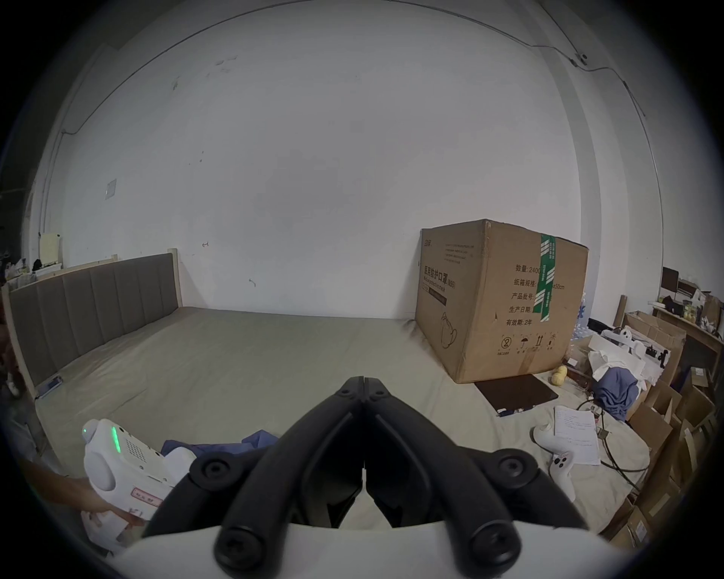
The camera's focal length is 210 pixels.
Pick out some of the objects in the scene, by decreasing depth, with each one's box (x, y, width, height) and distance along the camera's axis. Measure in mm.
large cardboard box: [416, 220, 172, 163]; 533 mm
dark blue cloth: [161, 430, 117, 27]; 332 mm

